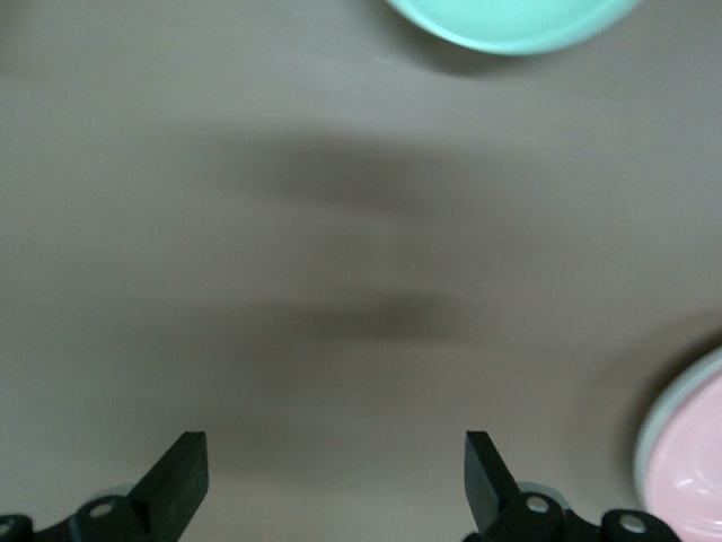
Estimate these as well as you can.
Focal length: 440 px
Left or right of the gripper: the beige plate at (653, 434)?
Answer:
Going by the photo, right.
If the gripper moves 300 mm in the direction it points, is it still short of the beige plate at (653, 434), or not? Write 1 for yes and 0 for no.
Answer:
0
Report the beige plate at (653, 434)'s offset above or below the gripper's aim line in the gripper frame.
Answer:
It's 54 mm down in the gripper's frame.
